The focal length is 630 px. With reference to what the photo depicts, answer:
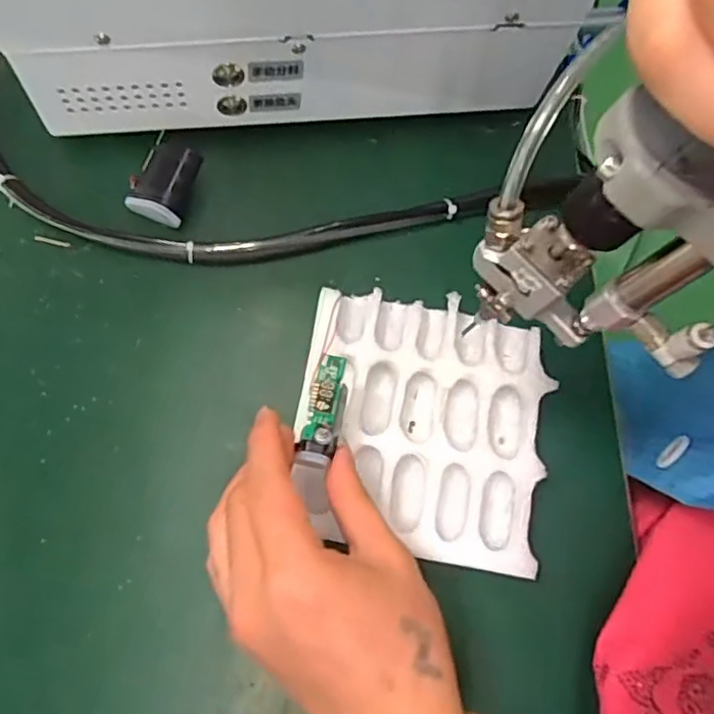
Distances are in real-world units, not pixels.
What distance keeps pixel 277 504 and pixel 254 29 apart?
232mm

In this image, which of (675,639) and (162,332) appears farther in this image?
(162,332)

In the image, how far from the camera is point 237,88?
346 mm

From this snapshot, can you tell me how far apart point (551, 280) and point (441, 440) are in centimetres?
13.6

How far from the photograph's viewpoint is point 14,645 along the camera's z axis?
30.2 cm

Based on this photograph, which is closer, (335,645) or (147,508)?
(335,645)

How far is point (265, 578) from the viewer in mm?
228

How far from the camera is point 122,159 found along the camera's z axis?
37.1 centimetres

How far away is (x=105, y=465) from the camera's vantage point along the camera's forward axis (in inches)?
12.90

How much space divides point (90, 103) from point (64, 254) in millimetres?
87

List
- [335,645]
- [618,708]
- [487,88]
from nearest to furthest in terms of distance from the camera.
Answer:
1. [335,645]
2. [618,708]
3. [487,88]

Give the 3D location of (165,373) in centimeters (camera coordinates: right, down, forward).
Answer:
(-10.7, 0.9, 34.0)

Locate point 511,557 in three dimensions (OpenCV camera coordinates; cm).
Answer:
(7.5, 10.0, 32.5)

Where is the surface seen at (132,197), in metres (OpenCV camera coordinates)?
(-0.134, -0.094, 0.357)

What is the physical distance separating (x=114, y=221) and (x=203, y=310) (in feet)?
0.270

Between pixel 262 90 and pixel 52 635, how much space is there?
1.026ft

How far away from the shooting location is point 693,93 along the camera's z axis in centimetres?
13.7

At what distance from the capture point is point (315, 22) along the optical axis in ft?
1.017

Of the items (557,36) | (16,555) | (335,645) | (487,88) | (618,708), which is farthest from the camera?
(487,88)

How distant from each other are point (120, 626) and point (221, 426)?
0.369ft

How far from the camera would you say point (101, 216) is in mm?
367

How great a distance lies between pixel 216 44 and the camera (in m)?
0.313

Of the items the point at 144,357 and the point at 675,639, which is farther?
the point at 144,357
